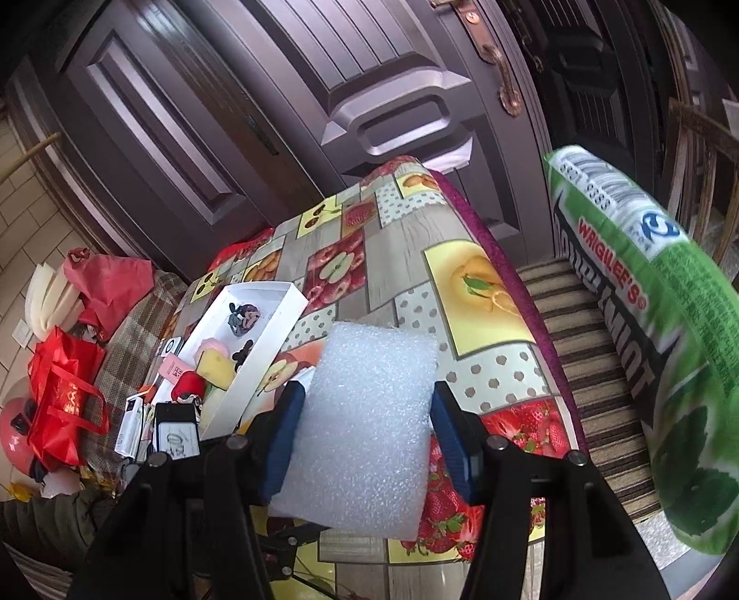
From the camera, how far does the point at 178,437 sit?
12.7 cm

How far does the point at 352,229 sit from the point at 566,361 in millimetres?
414

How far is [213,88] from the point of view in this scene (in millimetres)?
528

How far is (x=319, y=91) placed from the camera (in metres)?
0.68

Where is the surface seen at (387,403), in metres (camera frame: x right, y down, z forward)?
(0.008, 0.043, 0.114)

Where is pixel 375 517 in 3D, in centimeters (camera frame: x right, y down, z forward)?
(0.2, 7.9, 8.2)

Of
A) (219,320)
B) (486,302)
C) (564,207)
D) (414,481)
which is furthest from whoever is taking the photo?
(219,320)

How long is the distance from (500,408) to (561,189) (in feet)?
1.29

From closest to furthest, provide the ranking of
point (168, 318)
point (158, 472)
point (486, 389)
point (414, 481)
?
point (158, 472)
point (414, 481)
point (486, 389)
point (168, 318)

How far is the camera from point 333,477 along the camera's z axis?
93 millimetres

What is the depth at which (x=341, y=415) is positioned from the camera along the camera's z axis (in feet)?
0.36

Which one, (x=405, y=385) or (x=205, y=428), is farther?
(x=205, y=428)

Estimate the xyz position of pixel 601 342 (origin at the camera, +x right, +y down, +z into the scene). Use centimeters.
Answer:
(34.0, 5.7, 31.3)

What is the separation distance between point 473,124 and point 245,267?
0.79 m

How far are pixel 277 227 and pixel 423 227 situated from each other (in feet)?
1.55

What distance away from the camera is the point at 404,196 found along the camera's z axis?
0.46m

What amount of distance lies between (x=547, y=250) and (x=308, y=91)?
1089 mm

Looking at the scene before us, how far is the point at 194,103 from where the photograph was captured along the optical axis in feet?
2.07

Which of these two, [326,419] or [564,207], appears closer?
[326,419]

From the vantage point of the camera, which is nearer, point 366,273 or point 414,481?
point 414,481

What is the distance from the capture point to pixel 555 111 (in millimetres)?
1131

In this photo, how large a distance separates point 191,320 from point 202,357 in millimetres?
370

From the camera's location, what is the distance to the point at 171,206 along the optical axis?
901 millimetres
